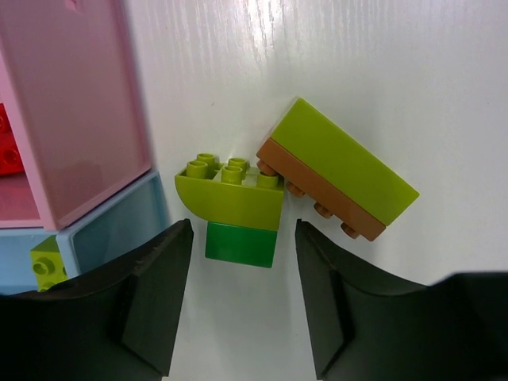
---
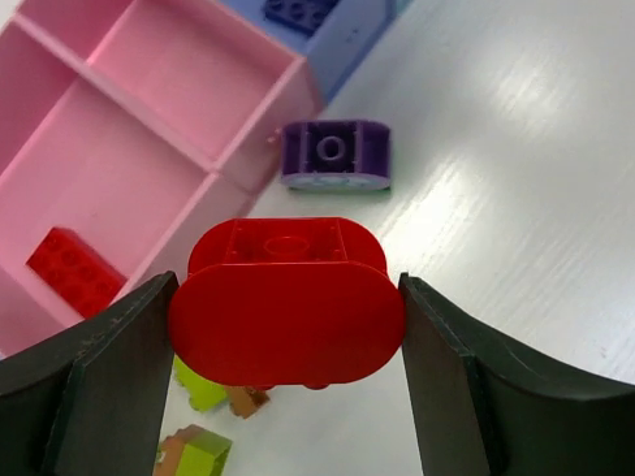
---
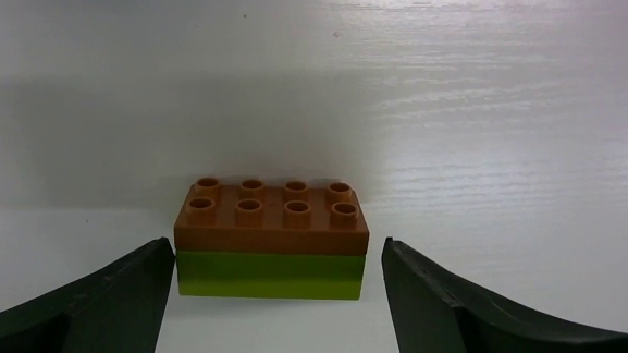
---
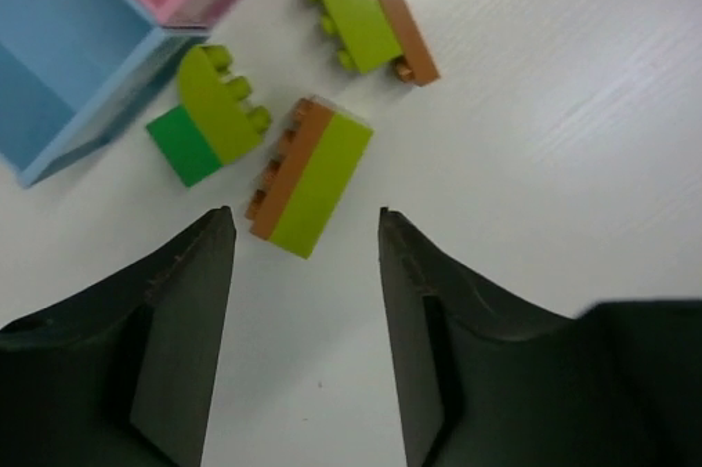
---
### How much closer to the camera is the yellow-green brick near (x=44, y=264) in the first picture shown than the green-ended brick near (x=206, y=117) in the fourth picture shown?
8.5 cm.

